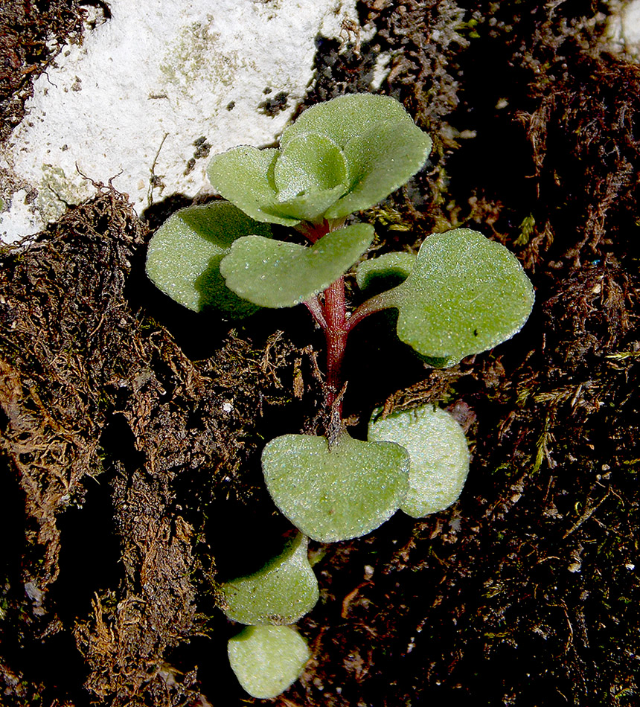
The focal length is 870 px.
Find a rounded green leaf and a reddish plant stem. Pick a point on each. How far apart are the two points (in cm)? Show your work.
Rounded green leaf: pixel (292, 265), depth ≈ 6.9 cm
Reddish plant stem: pixel (335, 338), depth ≈ 7.9 cm
Difference across the image ≈ 0.7 cm
Depth difference = 7.9 − 6.9 = 1.0 cm
Total distance = √(difference across the image² + depth difference²) = √(0.7² + 1.0²) = 1.2 cm
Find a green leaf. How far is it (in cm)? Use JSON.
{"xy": [461, 297], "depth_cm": 7.3}
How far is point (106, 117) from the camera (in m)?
0.080
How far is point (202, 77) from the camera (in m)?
0.082
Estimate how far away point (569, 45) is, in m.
0.084
